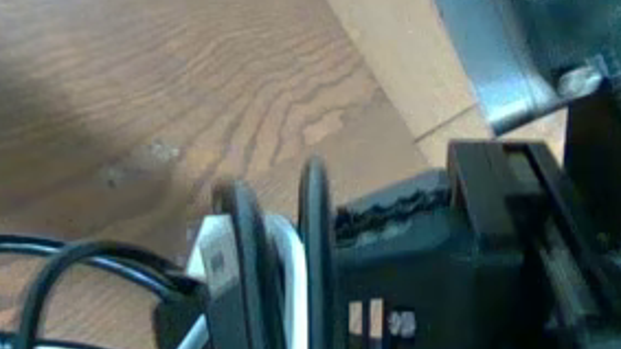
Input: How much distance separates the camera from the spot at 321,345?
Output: Roughly 88 mm.
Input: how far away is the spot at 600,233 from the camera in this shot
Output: 148 mm, roughly.
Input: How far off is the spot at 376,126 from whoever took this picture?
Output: I'd say 836 mm.
